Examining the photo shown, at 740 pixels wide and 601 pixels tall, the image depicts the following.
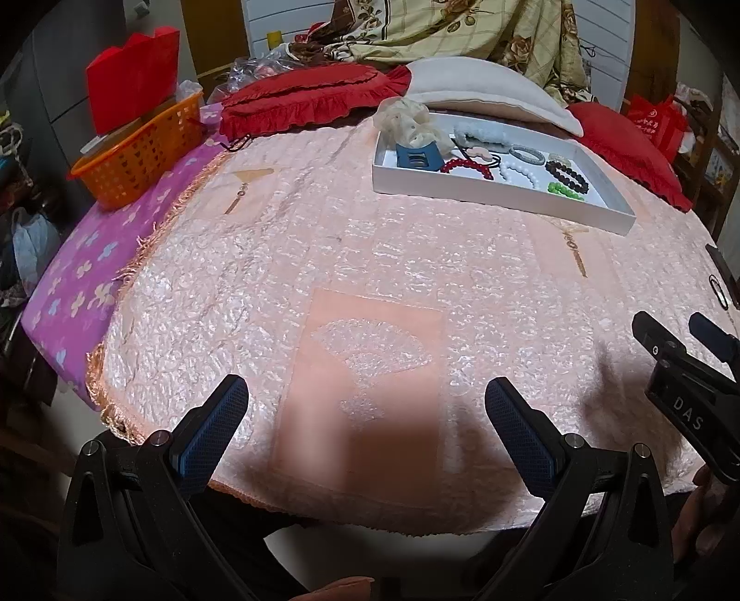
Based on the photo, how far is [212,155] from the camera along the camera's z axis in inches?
16.07

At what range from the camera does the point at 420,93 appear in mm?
427

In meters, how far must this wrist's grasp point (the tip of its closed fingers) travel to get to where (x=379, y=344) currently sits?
0.057

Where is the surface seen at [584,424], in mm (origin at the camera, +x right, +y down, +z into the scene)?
(148, 82, 139)

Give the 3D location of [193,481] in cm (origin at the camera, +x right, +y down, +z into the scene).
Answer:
(-5.0, 5.2, 5.9)

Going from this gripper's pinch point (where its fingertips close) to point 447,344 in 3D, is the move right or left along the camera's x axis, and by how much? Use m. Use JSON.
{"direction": "right", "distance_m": 0.054}

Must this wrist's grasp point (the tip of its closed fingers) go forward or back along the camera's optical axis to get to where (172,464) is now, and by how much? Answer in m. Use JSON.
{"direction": "back", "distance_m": 0.074}

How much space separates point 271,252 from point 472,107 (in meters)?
0.485

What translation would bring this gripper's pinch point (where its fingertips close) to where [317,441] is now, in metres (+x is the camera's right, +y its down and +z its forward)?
(-0.028, 0.045, 0.020)

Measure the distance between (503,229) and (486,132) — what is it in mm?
192

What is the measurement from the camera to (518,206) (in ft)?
0.868

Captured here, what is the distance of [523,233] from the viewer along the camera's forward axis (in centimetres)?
24.5

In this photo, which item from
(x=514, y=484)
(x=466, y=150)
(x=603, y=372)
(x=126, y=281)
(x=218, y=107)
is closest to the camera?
(x=514, y=484)

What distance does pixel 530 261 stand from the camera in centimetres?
22.3

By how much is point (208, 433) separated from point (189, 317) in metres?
0.167

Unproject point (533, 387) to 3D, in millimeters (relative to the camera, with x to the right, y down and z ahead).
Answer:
(110, 56, 160)

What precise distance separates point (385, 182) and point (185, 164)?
0.403m

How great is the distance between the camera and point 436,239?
9.51 inches

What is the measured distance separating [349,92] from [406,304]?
15.79 inches

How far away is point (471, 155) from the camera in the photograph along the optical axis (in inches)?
13.00

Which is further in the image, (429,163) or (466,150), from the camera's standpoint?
(466,150)

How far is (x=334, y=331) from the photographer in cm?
19.3

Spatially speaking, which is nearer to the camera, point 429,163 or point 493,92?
point 429,163

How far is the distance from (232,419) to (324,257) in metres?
0.165

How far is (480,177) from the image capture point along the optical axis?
299 mm

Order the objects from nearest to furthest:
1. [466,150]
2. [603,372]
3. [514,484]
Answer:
[514,484] < [603,372] < [466,150]

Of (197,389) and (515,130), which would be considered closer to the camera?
(197,389)
